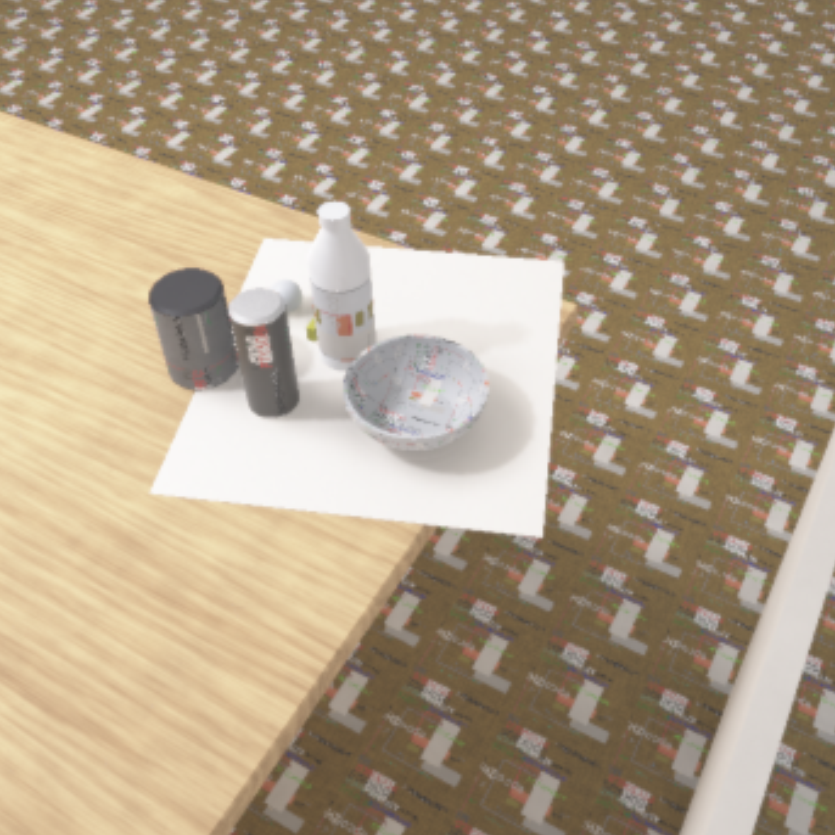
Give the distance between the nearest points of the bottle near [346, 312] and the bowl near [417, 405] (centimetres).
2 cm
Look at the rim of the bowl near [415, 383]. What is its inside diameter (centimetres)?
13 cm
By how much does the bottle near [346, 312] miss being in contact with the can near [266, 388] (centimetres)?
5 cm
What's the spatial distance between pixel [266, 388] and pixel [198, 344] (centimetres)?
8 cm
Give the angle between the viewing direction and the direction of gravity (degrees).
43°
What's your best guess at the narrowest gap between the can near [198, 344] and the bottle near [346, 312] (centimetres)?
9 cm
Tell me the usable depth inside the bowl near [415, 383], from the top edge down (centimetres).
5 cm
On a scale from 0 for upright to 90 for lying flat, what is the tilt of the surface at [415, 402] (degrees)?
89°
